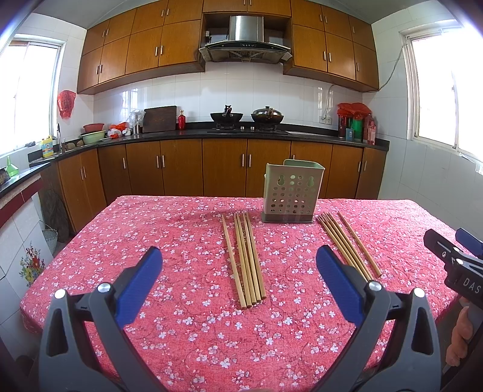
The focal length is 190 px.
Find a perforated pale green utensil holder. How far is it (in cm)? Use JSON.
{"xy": [292, 184], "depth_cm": 39.7}
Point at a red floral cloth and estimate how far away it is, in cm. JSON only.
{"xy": [192, 332], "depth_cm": 17.6}
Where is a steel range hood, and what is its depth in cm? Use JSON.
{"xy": [245, 45], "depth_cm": 126.0}
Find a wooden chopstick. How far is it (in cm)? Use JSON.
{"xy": [252, 238], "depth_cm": 36.7}
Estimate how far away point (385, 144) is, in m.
1.51
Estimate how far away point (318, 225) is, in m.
0.43
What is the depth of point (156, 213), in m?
0.45
